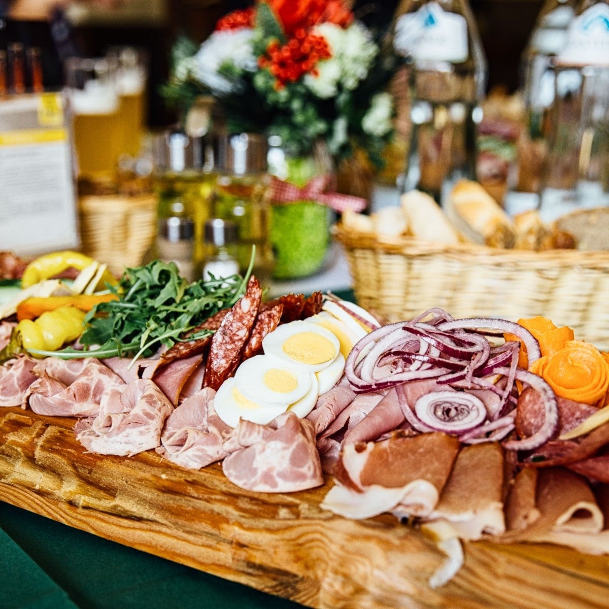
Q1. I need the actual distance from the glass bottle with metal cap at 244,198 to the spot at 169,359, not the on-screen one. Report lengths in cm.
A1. 34

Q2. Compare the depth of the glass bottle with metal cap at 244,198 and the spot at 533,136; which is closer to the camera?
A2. glass bottle with metal cap at 244,198

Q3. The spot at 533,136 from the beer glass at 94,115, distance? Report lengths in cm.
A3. 52

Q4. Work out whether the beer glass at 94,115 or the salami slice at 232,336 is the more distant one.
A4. beer glass

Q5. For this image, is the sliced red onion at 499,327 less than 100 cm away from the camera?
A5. yes

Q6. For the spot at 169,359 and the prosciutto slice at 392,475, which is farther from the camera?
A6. spot at 169,359

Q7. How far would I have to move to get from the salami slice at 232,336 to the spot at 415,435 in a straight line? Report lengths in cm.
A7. 14

